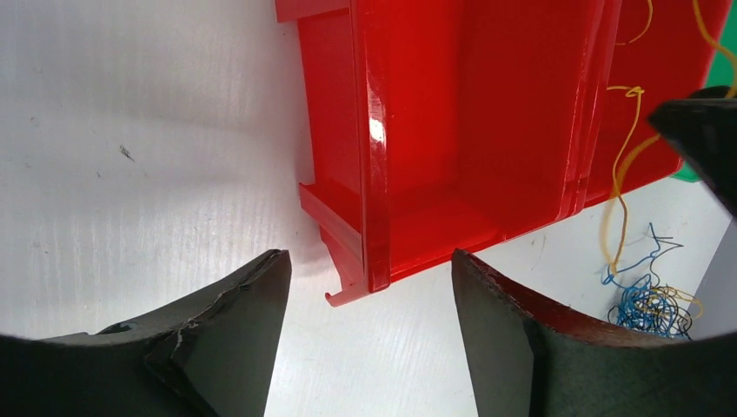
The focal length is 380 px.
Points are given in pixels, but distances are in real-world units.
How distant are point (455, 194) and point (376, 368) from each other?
0.143 meters

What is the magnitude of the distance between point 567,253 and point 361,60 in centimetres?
33.1

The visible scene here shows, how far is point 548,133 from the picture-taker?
0.594 ft

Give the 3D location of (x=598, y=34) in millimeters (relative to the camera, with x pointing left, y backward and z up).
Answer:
(-98, -157, 78)

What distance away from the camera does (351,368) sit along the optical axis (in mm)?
268

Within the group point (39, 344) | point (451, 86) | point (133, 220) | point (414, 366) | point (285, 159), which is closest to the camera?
point (39, 344)

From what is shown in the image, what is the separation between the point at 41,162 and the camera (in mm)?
143

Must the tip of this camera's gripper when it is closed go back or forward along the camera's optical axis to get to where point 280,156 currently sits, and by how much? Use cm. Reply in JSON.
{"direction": "forward", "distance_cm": 3.9}

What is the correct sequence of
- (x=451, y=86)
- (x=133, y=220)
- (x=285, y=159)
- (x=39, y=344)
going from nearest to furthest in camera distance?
(x=39, y=344)
(x=133, y=220)
(x=285, y=159)
(x=451, y=86)

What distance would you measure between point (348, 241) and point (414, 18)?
12.9cm

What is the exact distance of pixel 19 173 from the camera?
0.463 ft

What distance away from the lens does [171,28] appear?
0.149 meters

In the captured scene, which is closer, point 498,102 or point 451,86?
point 498,102

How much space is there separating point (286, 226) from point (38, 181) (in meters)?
0.104

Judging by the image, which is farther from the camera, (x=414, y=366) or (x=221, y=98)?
(x=414, y=366)

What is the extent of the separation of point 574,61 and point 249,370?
0.176 metres

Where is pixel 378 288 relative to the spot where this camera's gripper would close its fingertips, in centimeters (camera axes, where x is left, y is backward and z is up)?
(-0.5, -0.1, -1.1)

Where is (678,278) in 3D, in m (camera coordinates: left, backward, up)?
(-0.466, -0.555, -0.094)

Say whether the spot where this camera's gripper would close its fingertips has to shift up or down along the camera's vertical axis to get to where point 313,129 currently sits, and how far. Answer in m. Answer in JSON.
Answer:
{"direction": "up", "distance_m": 0.061}

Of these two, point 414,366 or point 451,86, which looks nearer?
point 451,86

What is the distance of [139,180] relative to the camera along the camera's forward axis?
0.161 m

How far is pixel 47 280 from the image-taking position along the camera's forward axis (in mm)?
157

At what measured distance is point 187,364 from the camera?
70 millimetres

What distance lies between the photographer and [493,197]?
0.732 feet

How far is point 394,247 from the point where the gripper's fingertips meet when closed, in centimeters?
6.0

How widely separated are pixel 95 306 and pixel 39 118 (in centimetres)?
8.4

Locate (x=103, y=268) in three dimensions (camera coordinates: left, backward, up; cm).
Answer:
(11.9, -16.6, -2.4)
